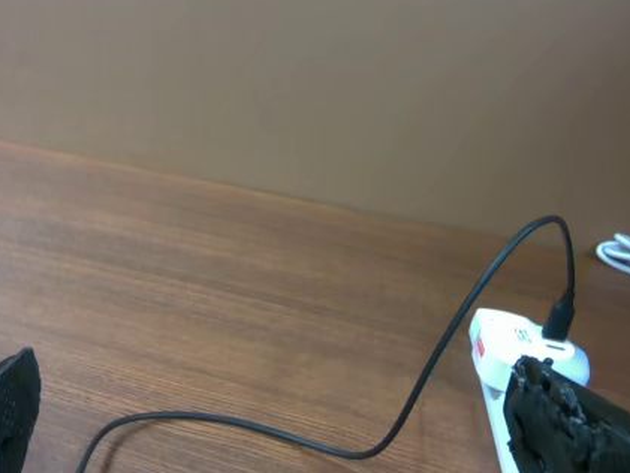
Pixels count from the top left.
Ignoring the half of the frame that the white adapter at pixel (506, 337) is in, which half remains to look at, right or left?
left
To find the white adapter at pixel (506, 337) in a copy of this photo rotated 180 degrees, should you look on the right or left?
left
